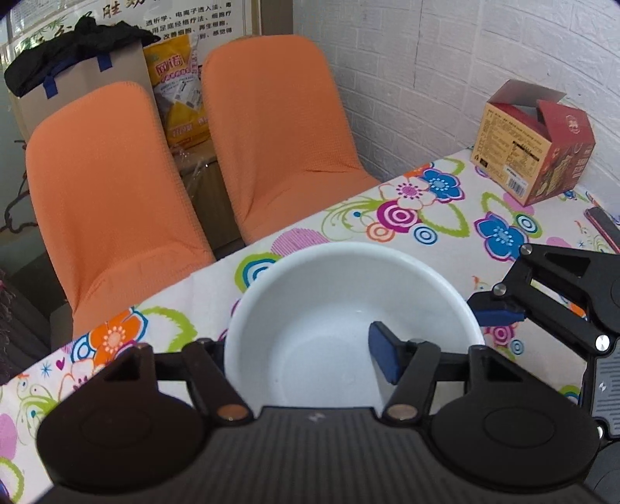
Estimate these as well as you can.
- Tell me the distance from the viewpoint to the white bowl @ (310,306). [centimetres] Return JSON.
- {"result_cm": 15}
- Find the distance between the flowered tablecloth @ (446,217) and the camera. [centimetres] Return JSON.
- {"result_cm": 32}
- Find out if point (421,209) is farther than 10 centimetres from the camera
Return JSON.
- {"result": true}
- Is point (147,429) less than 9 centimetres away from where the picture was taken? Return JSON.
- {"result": true}
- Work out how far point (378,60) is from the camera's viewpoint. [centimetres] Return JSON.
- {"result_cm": 68}
